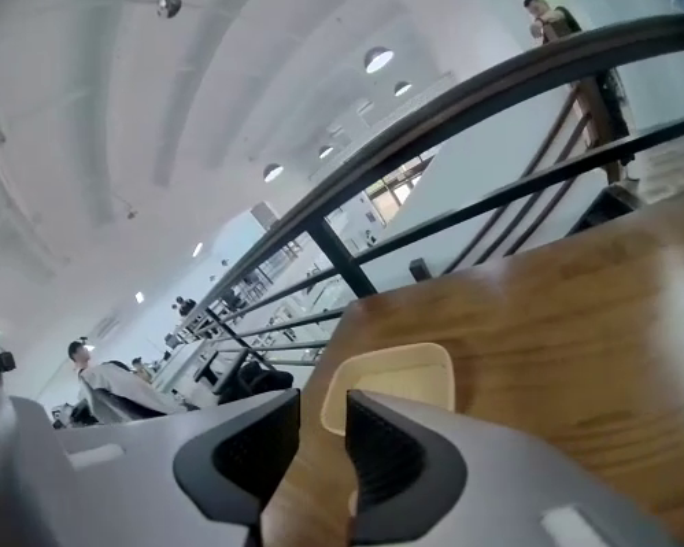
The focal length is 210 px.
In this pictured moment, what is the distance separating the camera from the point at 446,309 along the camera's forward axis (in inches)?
12.52

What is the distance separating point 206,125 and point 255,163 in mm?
2051

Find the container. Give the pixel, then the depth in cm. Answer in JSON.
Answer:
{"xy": [394, 373], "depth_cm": 27.1}

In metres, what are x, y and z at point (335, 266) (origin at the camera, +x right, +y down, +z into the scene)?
(-0.022, -0.023, 0.667)

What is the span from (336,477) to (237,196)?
19.727 feet

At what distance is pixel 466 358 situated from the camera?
228 millimetres

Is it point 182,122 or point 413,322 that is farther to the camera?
point 182,122

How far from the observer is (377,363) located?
0.918ft

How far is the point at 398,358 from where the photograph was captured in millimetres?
264

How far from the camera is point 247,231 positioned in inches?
204.64

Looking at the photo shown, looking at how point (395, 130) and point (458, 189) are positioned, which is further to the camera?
point (458, 189)

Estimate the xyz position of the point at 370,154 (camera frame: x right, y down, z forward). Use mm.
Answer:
(64, -257, 419)

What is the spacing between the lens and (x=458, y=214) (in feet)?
1.444

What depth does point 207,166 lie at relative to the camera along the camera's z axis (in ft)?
12.881

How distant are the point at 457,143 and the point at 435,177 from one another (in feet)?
1.100

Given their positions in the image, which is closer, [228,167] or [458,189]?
[458,189]

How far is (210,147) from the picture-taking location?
3488mm

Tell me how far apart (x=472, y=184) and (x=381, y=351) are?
1647mm
